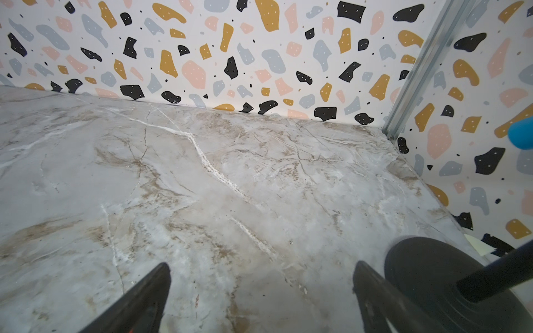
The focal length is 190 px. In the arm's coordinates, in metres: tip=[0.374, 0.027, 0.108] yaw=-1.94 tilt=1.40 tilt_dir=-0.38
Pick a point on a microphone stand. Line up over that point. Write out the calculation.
Microphone stand: at (432, 274)
Spot straight below the gripper: (254, 332)
Error right in the image ≈ 0.174 m
Error up in the image ≈ 0.044 m
Image right, in the arm's axes = (cos(yaw), sin(yaw)) = (cos(-1.94), sin(-1.94)) = (-0.361, -0.933)
Image up, in the arm's axes = (-sin(yaw), cos(yaw)) = (0.933, -0.361)
Move = error right × image right + error up × image up = 0.174 × (-0.361, -0.933) + 0.044 × (0.933, -0.361) = (-0.022, -0.178) m
Target = tip + move = (0.374, 0.027) + (-0.022, -0.178) = (0.352, -0.151) m
Length of the move = √((-0.022)² + (-0.178)²) = 0.179 m
Lined up to begin with (within 0.02 m)? 0.179 ≥ 0.02, so no
